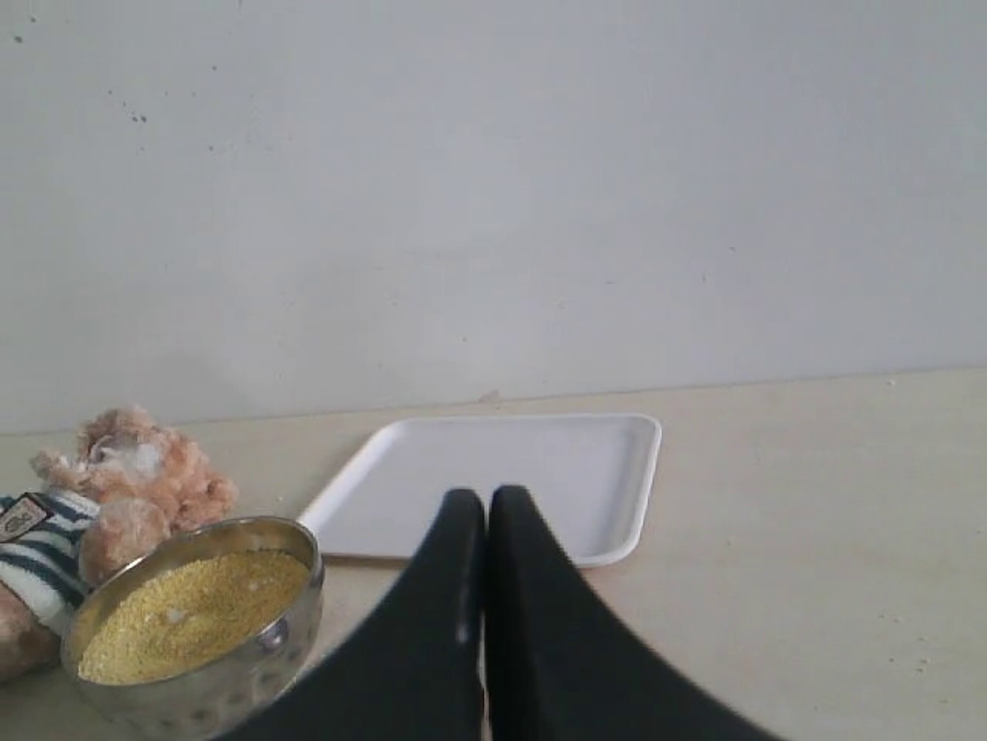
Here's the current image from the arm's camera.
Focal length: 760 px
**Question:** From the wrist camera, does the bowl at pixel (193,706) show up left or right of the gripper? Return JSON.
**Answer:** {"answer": "left"}

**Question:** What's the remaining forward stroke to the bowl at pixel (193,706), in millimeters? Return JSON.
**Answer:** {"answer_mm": 191}

